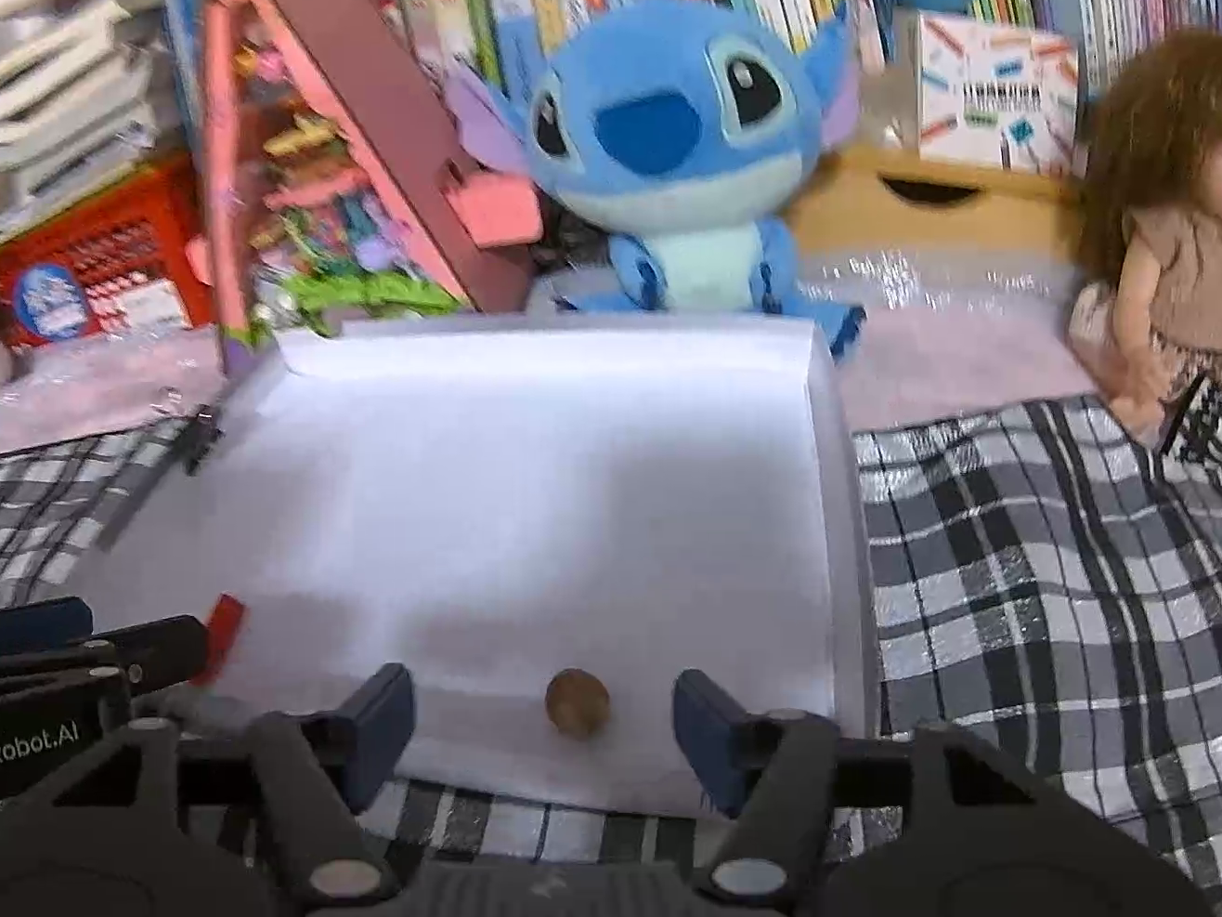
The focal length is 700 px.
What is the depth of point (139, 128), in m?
0.357
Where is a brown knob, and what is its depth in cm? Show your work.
Location: (576, 702)
Edge pixels: (577, 669), (577, 738)
Size in pixels = 738 − 669 = 69 px
Real size ≈ 2.1 cm
Distance = focal length × real size / size in pixels = 700 × 2.1 / 69 = 21.3 cm
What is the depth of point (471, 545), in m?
0.271
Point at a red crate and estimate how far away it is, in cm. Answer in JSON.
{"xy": [106, 267], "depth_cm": 44.8}
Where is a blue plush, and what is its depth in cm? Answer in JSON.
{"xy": [674, 124], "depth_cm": 26.2}
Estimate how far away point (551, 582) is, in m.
0.252
